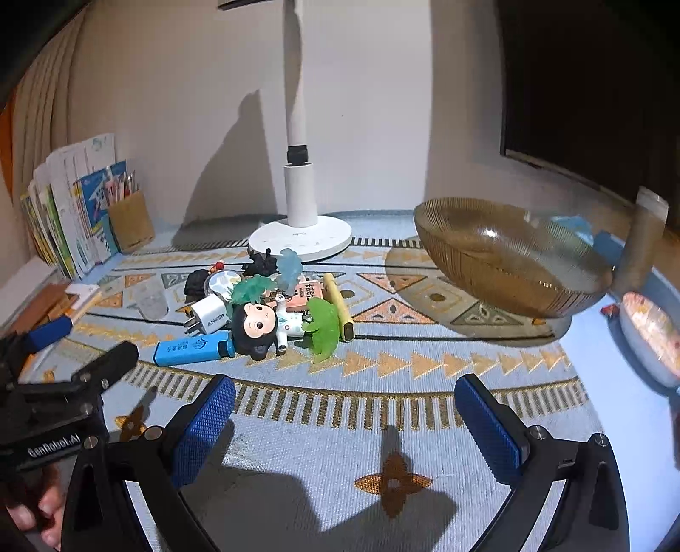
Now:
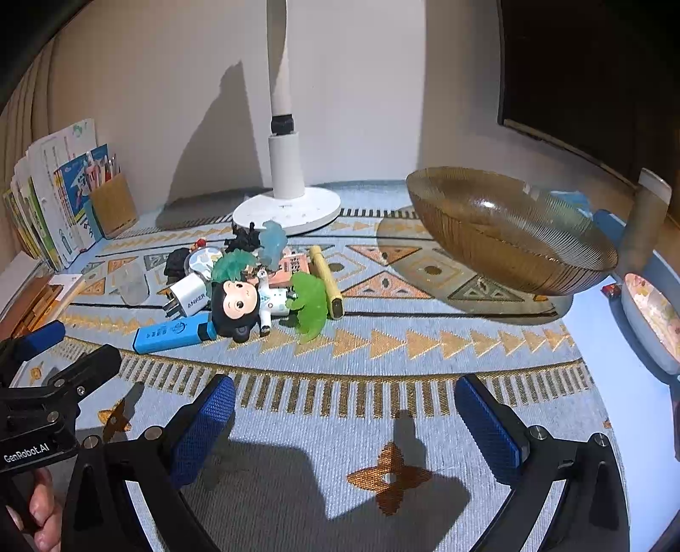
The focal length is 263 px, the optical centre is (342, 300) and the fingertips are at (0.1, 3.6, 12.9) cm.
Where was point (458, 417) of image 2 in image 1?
[458, 429]
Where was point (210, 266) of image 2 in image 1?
[230, 288]
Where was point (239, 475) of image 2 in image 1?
[251, 478]
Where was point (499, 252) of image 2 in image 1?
[498, 280]
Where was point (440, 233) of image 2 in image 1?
[443, 262]
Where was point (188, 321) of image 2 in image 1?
[208, 338]
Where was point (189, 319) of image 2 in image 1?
[209, 336]
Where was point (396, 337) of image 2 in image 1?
[402, 358]
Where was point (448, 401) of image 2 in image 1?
[448, 416]
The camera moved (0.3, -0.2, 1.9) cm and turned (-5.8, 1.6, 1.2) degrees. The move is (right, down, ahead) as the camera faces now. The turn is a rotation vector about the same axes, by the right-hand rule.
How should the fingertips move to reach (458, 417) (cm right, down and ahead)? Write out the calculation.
Match in image 1: (458, 429)
Lens distortion: too large to triangulate
Estimated depth ≈ 14.0 cm
Right of the camera ≈ 7.2 cm
Down from the camera ≈ 7.2 cm
From the fingertips = (right, down, depth) - fingertips = (7.2, 7.2, 14.0) - (0.1, 3.6, 12.9) = (7.1, 3.6, 1.1) cm
Between the fingers? no
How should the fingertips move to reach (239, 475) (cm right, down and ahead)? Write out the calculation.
Match in image 1: (251, 478)
Lens distortion: large, but it mostly cancels out here
With the camera's turn undone = (251, 478) rotated by (5.8, -1.6, -1.2) degrees = (252, 445)
Parallax in y = 445 - 475 = -30 px
Pixels from centre = 445 - 300 = 145 px
Depth = (focal length * move down - pixels from centre * move ahead) / parallax = (263 * (-0.2) - 145 * 1.9) / (-30) = (-52.6 - 275.5) / (-30) = -328.1 / (-30) = 10.9 cm
Right of the camera ≈ -5.5 cm
Down from the camera ≈ 9.3 cm
From the fingertips = (right, down, depth) - fingertips = (-5.5, 9.3, 10.9) - (0.1, 3.6, 12.9) = (-5.6, 5.7, -2.0) cm
Between the fingers? no
